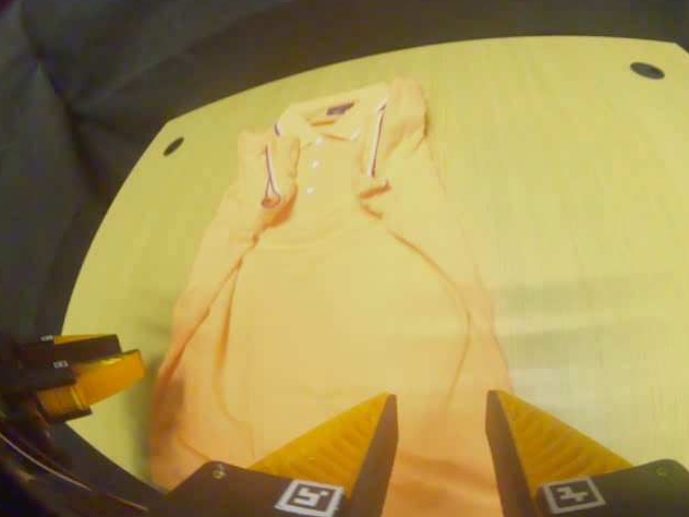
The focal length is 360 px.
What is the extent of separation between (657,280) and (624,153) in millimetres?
160

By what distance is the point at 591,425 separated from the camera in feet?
0.509

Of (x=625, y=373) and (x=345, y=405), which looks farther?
(x=345, y=405)

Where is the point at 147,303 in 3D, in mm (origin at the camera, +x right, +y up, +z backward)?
(-257, -65, -391)

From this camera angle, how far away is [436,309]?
9.38 inches

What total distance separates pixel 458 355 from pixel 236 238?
0.249m

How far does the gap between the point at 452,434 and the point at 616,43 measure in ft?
2.157

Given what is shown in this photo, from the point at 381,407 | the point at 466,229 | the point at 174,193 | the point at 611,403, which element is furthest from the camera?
the point at 174,193

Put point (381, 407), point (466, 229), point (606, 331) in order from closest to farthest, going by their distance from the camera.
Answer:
point (381, 407)
point (606, 331)
point (466, 229)

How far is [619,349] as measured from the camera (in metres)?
0.170

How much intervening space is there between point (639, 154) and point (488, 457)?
13.22 inches

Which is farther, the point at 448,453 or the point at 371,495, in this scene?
the point at 448,453

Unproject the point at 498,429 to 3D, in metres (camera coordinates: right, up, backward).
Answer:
(0.053, -0.075, -0.108)

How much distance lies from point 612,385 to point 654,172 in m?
0.230

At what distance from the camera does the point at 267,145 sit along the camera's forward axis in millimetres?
445

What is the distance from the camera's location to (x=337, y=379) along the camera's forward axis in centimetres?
24.0

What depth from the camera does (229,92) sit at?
649 millimetres

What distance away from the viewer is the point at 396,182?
1.042 feet

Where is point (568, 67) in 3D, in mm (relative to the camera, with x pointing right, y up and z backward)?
(288, 307, -339)

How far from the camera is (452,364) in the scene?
214mm

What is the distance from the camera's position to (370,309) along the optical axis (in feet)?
0.855

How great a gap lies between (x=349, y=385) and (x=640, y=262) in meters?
0.242
